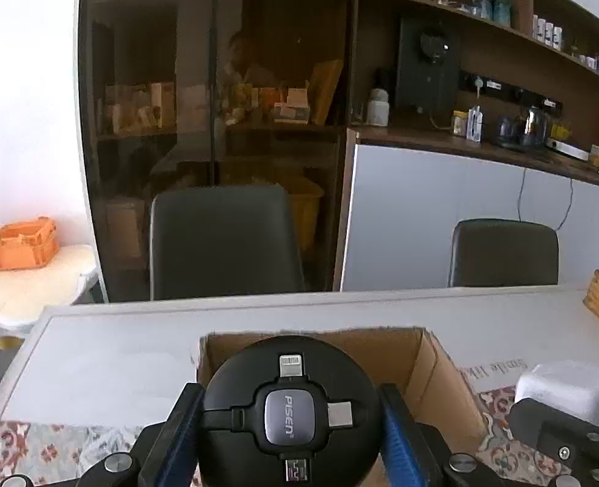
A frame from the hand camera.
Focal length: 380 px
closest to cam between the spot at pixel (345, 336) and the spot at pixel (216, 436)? spot at pixel (216, 436)
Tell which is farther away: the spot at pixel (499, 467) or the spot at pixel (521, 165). spot at pixel (521, 165)
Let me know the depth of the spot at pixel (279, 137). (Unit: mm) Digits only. 1204
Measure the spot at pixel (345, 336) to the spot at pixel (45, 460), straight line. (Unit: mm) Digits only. 395
